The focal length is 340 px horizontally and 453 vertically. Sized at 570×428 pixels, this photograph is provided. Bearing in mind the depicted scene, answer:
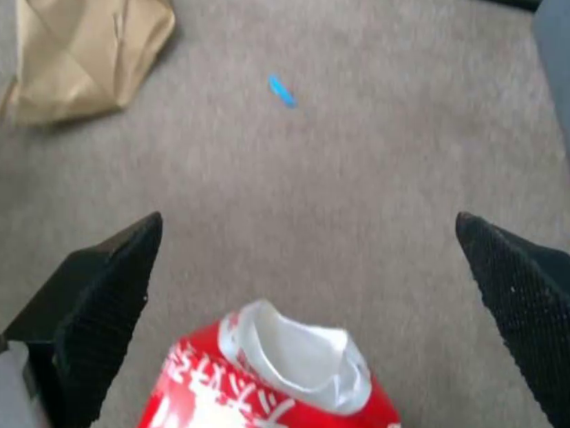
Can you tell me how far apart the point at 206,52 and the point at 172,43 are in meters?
0.042

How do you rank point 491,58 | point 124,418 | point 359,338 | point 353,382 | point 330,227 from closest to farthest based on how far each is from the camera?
point 353,382 < point 124,418 < point 359,338 < point 330,227 < point 491,58

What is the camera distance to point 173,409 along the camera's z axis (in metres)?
0.192

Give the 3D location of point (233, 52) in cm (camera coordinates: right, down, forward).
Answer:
(-6.1, -14.4, 39.7)

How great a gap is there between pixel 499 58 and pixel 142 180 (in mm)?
451

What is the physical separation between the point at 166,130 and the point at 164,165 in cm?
3.5

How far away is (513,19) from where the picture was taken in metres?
0.497

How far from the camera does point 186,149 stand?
12.59 inches

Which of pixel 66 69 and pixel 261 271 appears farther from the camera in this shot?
pixel 66 69

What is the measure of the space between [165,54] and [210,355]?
0.951 feet

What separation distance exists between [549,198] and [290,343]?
30.5cm

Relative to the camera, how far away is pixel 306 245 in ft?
0.925

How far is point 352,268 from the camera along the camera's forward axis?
0.906ft

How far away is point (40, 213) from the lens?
0.271 meters

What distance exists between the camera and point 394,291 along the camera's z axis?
27.0cm

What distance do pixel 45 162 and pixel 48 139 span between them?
0.075 feet

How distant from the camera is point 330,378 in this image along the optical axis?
0.561 ft

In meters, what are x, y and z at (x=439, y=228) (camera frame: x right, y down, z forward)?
(0.138, 0.009, 0.304)

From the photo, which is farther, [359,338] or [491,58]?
[491,58]

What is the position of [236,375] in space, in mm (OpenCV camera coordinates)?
(-28, 69, 193)

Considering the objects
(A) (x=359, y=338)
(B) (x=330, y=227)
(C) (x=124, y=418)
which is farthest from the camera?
(B) (x=330, y=227)

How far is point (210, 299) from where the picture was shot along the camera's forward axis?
25.1 cm

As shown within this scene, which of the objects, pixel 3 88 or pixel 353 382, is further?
pixel 3 88
